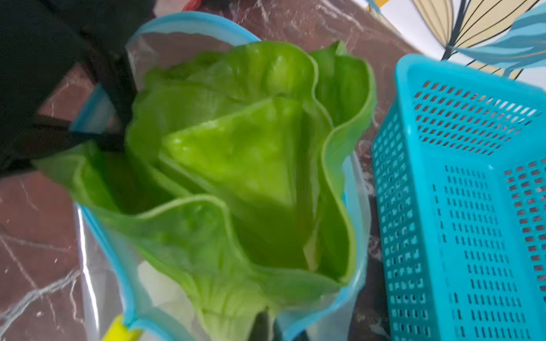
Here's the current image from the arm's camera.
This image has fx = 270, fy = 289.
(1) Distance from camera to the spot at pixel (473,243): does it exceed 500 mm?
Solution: No
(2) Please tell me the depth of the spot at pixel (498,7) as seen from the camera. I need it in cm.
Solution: Around 40.0 cm.
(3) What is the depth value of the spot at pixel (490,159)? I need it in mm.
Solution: 380 mm, roughly.
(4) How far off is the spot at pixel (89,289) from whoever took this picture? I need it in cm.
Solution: Around 22.1 cm.
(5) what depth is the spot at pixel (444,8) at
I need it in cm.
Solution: Around 43.6 cm.
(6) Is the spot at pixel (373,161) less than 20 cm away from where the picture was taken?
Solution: No
